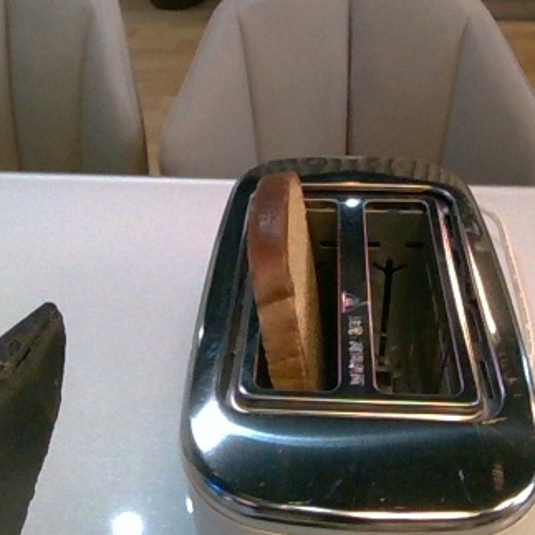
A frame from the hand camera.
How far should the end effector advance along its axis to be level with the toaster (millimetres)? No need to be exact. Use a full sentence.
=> Counting only the direction the gripper points, the toaster is ahead of the jaw tips by 93 millimetres.
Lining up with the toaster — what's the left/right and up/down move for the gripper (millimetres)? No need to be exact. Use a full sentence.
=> In its own frame, the gripper should go toward the toaster by 24 millimetres right and 143 millimetres down.
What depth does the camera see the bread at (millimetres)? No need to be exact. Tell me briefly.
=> The scene depth at the bread is 285 millimetres.
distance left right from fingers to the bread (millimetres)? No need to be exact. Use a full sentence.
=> The lateral shift required before the jaws line up with the bread is 7 millimetres left.
